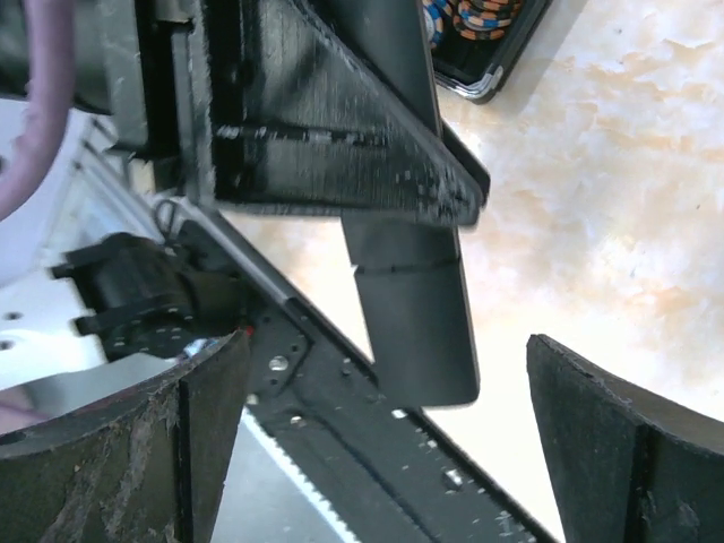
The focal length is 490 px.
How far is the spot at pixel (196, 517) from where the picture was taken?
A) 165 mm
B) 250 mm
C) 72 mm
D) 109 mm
D

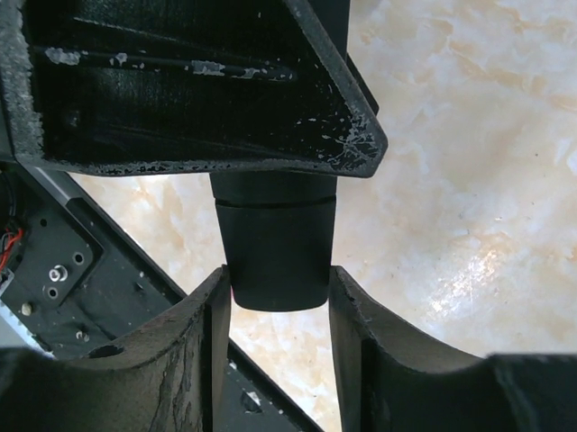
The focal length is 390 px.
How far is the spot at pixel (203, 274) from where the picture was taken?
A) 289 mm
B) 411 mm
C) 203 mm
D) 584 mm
A

